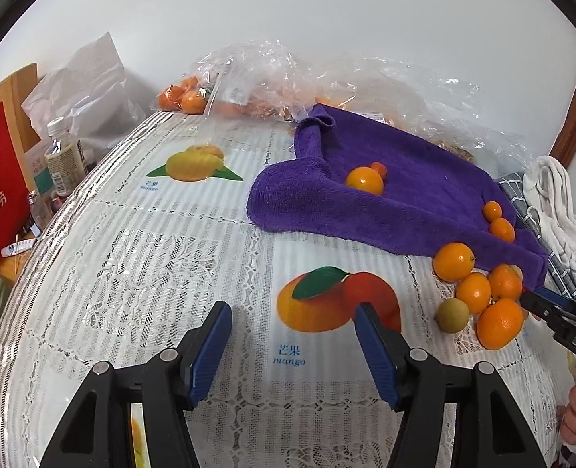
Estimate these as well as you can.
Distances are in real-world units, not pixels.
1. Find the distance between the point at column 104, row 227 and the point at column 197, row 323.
Roughly 4.2 inches.
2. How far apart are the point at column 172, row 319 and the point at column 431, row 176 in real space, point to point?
Roughly 13.8 inches.
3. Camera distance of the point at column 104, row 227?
Roughly 5.8 inches.
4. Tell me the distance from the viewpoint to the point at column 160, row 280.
Roughly 5.2 inches.
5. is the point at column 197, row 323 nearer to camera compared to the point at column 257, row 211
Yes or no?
Yes.
